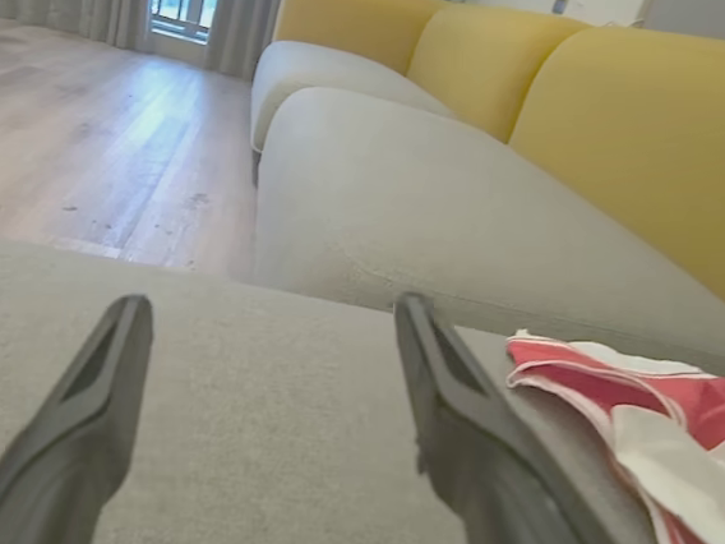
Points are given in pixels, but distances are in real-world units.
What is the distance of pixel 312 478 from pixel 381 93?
1558mm

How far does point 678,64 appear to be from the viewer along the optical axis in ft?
3.830

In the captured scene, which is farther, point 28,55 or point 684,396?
point 28,55

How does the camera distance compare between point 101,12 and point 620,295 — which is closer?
point 620,295

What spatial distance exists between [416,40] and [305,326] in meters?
2.541

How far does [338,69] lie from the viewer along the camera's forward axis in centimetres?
191.2

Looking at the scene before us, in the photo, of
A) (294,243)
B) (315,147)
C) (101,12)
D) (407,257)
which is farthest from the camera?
(101,12)

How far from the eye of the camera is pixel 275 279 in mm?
765

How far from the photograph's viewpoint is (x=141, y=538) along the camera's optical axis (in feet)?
0.674

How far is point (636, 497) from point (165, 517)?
8.87 inches

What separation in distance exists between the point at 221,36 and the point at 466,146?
103.61 inches

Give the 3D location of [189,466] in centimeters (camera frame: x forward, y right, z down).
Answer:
(24.2, -6.9, 7.8)

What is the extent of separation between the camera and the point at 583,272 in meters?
0.731

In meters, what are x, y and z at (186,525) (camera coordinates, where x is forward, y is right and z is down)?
(0.217, -0.063, 0.091)

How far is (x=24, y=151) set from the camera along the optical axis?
1512mm

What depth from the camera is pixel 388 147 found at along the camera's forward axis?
101.3 cm

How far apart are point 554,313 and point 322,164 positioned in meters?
0.407

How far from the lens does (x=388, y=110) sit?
1.361 metres

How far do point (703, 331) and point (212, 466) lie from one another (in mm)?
643

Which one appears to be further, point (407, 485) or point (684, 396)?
point (684, 396)

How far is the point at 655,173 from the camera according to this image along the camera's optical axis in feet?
3.690

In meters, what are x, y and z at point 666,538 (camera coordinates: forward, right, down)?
(0.279, 0.126, 0.112)

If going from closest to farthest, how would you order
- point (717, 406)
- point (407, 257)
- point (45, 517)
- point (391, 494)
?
1. point (45, 517)
2. point (391, 494)
3. point (717, 406)
4. point (407, 257)
